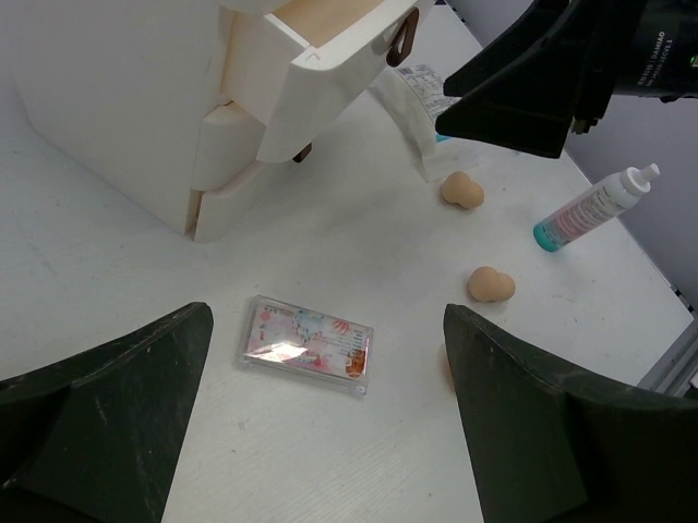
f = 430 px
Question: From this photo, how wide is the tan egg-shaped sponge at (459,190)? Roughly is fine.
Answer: ~34 mm

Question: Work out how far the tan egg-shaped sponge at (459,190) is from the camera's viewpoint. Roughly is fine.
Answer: ~519 mm

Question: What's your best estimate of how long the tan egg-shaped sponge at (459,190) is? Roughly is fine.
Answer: ~52 mm

